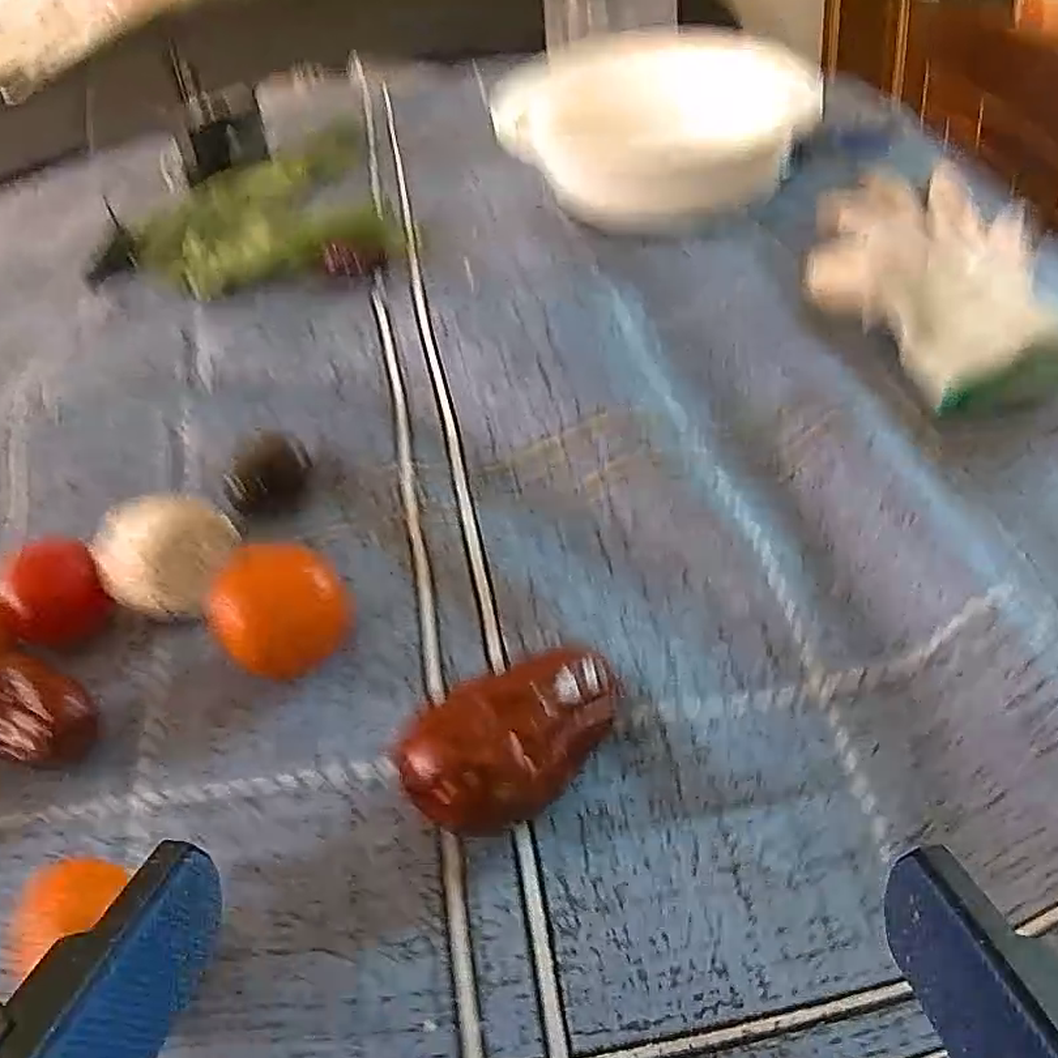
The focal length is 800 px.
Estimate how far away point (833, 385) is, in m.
0.227
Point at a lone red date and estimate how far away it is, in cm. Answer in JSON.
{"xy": [508, 742], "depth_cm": 14.4}
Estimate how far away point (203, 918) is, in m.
0.099
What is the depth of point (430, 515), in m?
0.215
